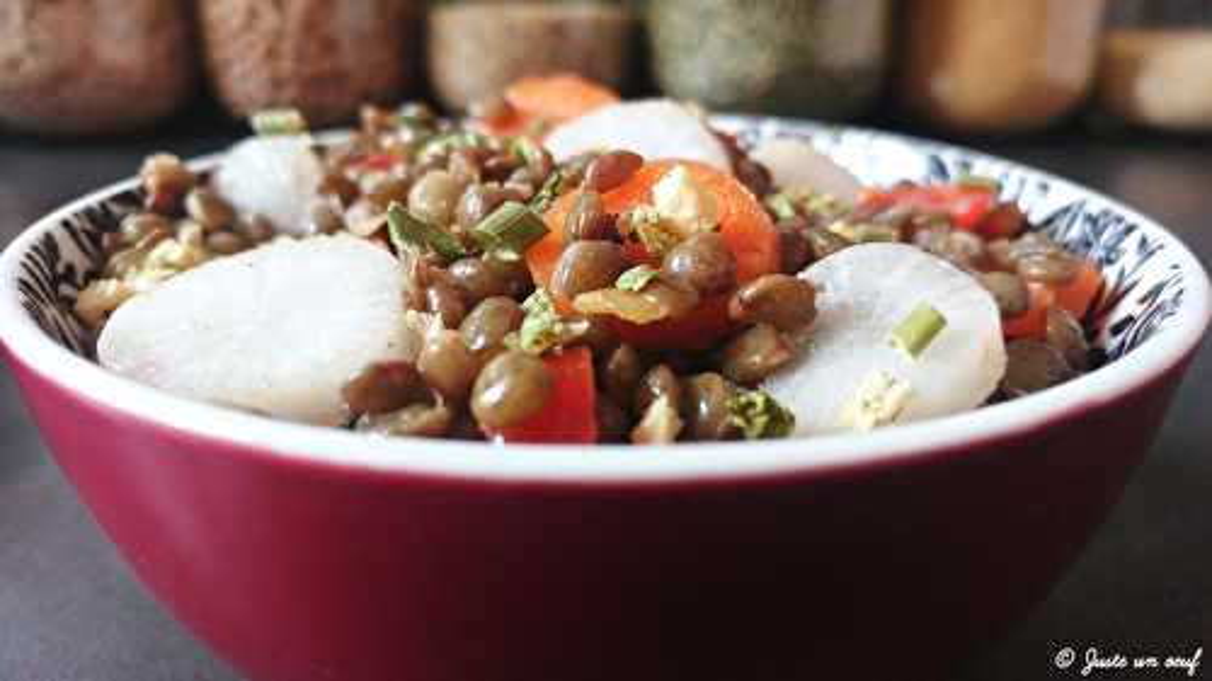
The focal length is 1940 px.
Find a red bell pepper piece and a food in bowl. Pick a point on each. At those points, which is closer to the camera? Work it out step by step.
Red bell pepper piece: at (936, 202), depth: about 26.3 cm
Food in bowl: at (578, 279), depth: about 19.8 cm
Depths: 19.8 < 26.3
Answer: food in bowl
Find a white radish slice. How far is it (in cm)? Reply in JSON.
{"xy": [265, 328], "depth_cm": 20.6}
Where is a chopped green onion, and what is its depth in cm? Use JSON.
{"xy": [420, 233], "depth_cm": 21.3}
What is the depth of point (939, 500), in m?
0.17
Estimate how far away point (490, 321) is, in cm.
19.6
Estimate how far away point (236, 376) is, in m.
0.20
